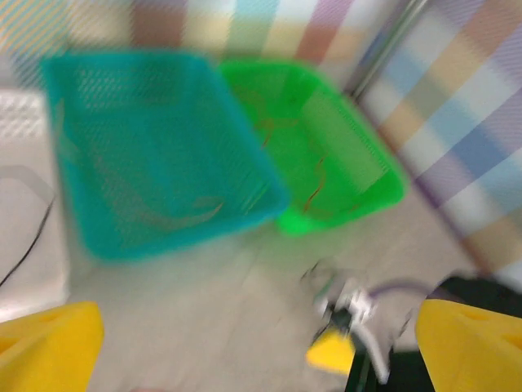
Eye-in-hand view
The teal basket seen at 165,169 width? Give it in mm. 270 millimeters
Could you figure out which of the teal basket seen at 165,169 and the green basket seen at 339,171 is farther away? the green basket
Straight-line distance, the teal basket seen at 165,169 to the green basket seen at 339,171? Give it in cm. 34.6 centimeters
